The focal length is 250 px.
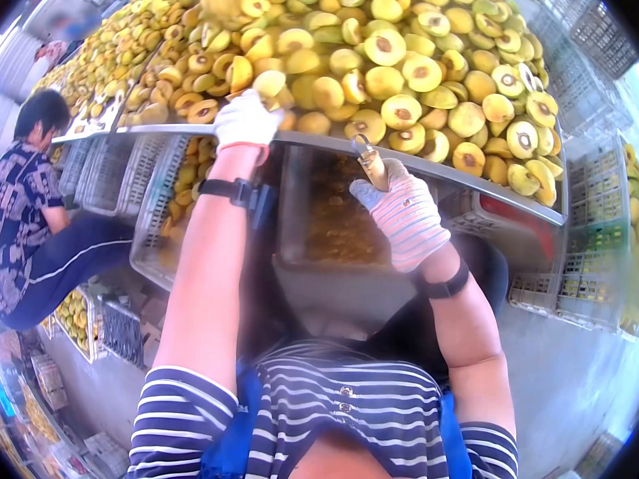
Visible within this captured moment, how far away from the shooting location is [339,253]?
76.0 centimetres

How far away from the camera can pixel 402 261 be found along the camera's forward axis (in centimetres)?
27.7

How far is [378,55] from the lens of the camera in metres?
0.319

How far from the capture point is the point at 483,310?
0.257 metres

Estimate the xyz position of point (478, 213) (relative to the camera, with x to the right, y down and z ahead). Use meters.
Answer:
(0.412, -0.065, 0.534)

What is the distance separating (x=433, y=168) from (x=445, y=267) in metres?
0.176

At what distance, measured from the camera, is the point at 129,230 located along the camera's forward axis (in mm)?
592

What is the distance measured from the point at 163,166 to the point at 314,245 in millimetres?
563

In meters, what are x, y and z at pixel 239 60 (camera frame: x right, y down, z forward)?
(-0.145, -0.335, 0.350)

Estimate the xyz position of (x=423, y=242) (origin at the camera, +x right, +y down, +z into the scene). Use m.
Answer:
(0.117, 0.003, 0.259)

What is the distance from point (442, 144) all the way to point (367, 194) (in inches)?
7.61

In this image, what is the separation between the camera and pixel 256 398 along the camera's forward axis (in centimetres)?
19.7

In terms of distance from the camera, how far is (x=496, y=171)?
13.71 inches

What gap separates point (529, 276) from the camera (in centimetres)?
63.4

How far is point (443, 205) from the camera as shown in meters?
0.778
